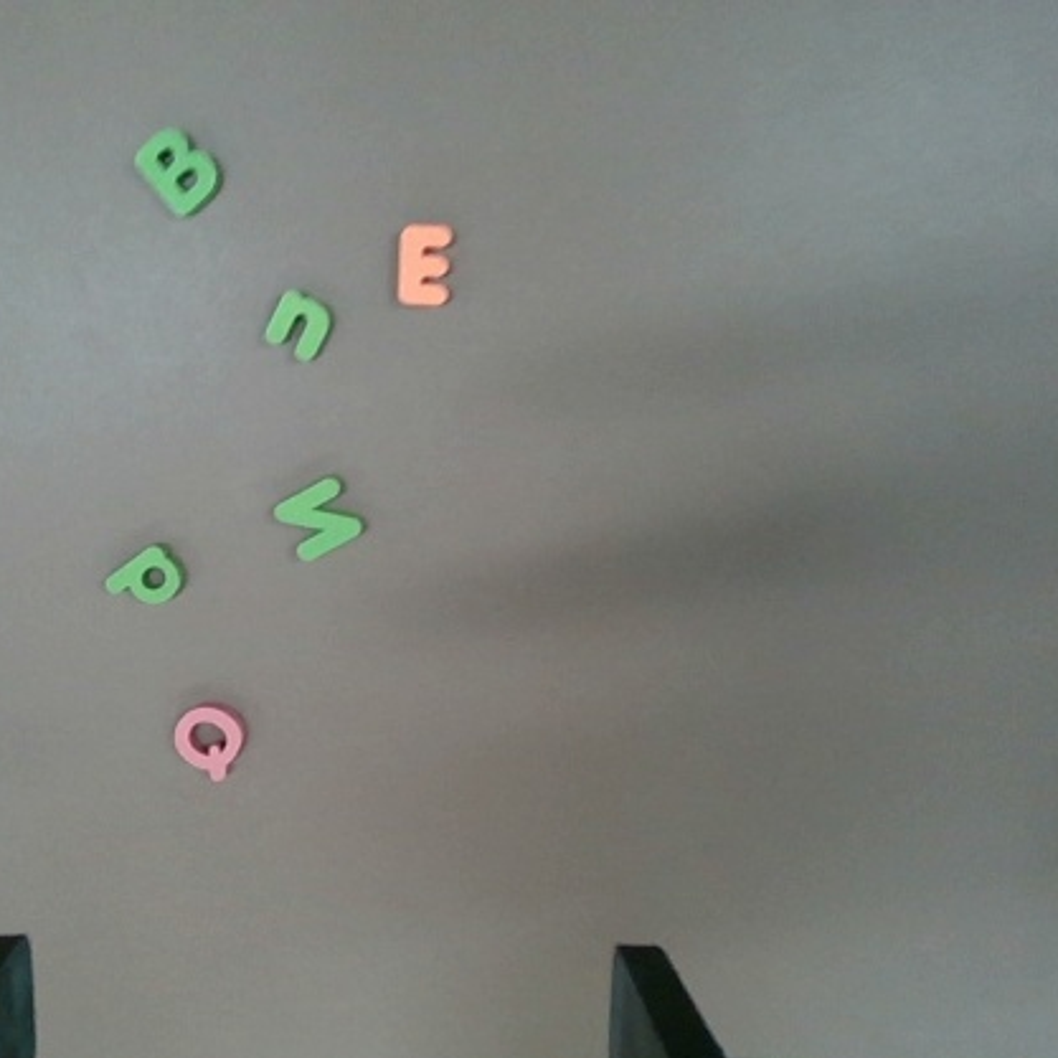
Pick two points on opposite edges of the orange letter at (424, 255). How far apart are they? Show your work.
True size: about 3.3 cm
Edges: (423, 306), (426, 225)
Size in the image = sqrt((426 - 423)^2 + (306 - 225)^2) = 81 px
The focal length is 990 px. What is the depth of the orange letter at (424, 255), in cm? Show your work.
Distance from the camera = focal length * true size / size in the image = 990 * 3.3 / 81 = 40.3 cm
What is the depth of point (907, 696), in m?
0.475
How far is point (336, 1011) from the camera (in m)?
0.531
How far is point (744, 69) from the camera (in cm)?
39.8
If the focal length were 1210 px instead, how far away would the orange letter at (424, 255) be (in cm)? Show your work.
Distance from the camera = focal length * true size / size in the image = 1210 * 3.3 / 81 = 49.3 cm
